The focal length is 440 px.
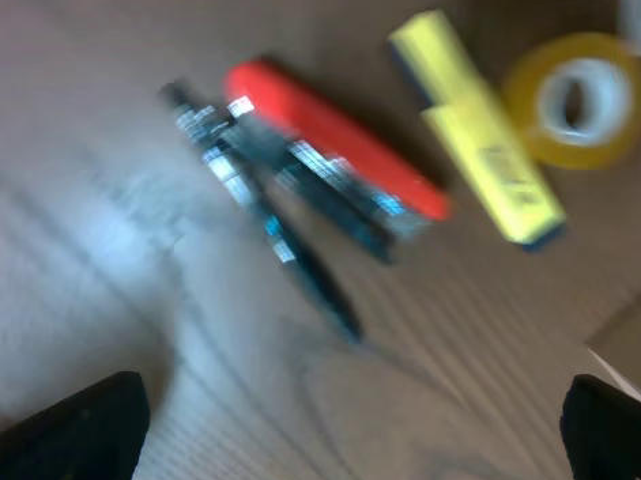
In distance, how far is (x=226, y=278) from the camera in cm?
21.1

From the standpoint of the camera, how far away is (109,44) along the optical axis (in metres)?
0.182

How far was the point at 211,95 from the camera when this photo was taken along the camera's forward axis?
18.9 cm

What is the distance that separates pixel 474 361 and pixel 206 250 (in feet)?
0.488

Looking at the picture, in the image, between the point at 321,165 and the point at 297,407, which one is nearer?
the point at 321,165

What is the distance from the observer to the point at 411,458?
246 millimetres

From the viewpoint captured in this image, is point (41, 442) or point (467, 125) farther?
point (467, 125)

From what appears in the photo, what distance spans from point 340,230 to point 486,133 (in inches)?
3.03

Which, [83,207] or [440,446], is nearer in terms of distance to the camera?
[83,207]

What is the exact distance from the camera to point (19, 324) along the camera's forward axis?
21.3cm

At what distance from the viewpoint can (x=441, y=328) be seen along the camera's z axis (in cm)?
22.4

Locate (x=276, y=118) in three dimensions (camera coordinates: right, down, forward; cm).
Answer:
(-1.7, -4.8, 17.9)

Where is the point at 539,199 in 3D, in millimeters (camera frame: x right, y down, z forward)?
(99, -18, 193)

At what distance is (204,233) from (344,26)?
0.108m

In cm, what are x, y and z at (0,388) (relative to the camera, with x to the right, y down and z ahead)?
(-15.3, 7.1, 22.2)

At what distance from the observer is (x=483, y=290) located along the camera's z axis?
21.9 centimetres

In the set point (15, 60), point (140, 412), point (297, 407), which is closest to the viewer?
point (140, 412)

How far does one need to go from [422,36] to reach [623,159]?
0.391 ft

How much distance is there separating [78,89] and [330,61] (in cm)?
10.3

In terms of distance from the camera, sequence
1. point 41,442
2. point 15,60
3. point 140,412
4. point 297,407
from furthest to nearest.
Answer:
point 297,407, point 15,60, point 140,412, point 41,442

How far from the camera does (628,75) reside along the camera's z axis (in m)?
0.176

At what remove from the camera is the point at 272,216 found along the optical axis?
0.202 meters
